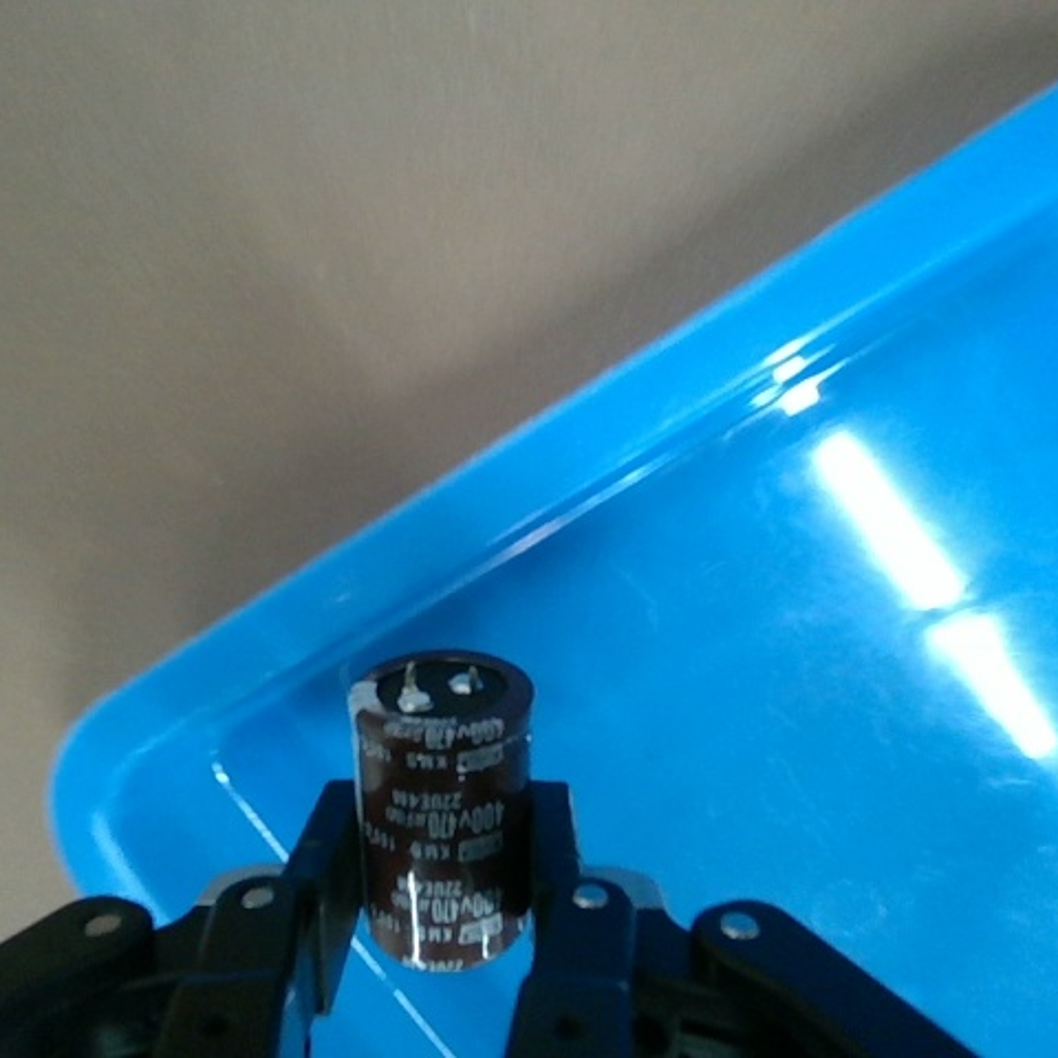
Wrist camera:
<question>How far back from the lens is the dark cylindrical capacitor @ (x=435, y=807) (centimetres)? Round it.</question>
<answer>From the viewpoint of this photo, the dark cylindrical capacitor @ (x=435, y=807) is 13 cm away.</answer>
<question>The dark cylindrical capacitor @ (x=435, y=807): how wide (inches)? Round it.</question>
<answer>The dark cylindrical capacitor @ (x=435, y=807) has a width of 1 in.</answer>
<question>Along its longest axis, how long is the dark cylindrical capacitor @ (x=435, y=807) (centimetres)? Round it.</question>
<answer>Taking its longest dimension, the dark cylindrical capacitor @ (x=435, y=807) measures about 5 cm.</answer>
